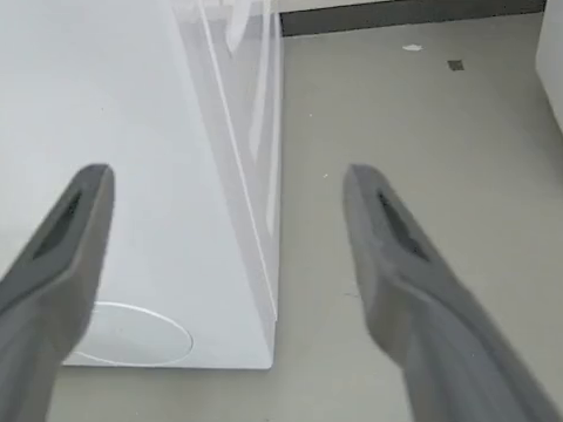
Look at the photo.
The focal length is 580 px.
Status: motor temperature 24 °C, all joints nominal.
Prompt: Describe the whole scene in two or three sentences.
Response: Two grey gripper fingers reach into view from the bottom corners, spread apart. On the left is a large white appliance-like object with a rounded outline near its lower edge, standing on a plain grey floor. A dark strip runs along the base of the wall at the back, and a few small bits lie on the floor.

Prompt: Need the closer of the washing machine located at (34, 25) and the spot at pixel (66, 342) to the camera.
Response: the spot at pixel (66, 342)

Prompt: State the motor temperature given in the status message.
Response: The motor temperature is 24 °C.

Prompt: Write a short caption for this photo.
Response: Gripper beside a white appliance

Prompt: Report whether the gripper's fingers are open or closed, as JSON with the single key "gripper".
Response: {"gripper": "open"}

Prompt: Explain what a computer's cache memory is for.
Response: Cache memory keeps frequently used data close to the processor so it can be reached faster than from main memory.

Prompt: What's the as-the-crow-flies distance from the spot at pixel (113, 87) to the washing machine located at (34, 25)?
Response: 44 mm

